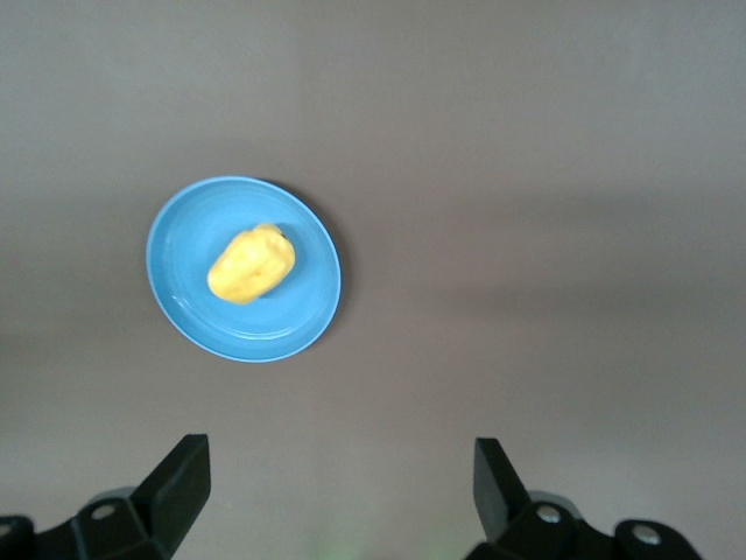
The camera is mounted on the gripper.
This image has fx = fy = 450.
Prompt: If the yellow potato at (258, 259) were pushed directly toward the centre of the photo, which way would it move in the image, left or right?
A) right
B) left
Response: A

Prompt: Which of the gripper's sides, right or left, faces the yellow potato at (258, 259) from the wrist camera's view?
A) left
B) right
Response: A

